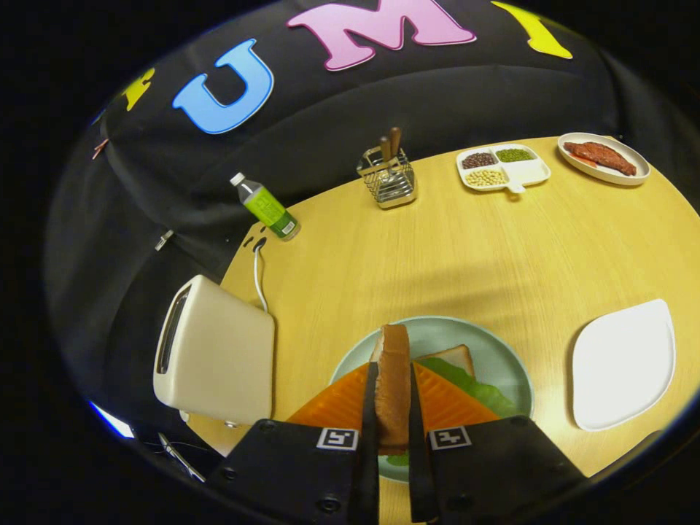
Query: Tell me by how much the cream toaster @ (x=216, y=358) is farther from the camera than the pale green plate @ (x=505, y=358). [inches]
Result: 2.9
